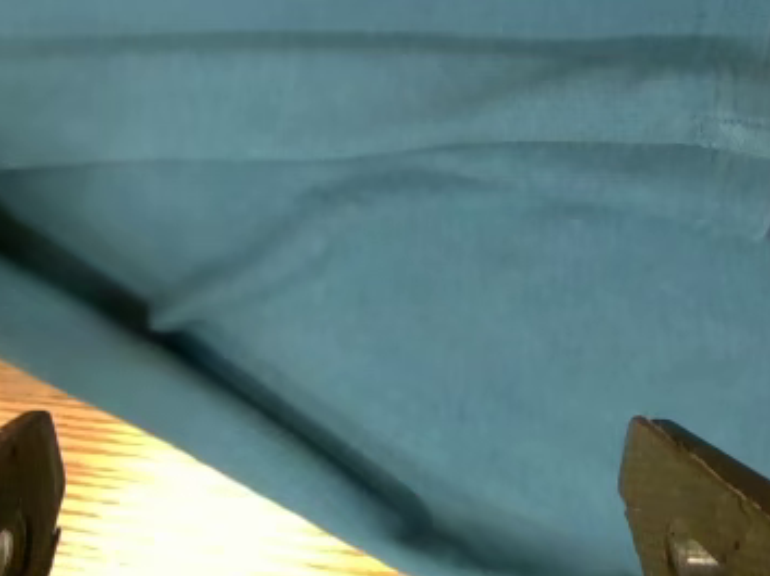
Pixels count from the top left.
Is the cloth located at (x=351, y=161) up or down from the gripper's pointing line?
It's down in the gripper's frame.
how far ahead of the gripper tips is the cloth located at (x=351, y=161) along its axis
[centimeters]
20.0 cm more.
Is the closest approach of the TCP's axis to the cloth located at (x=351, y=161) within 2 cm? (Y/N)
N.
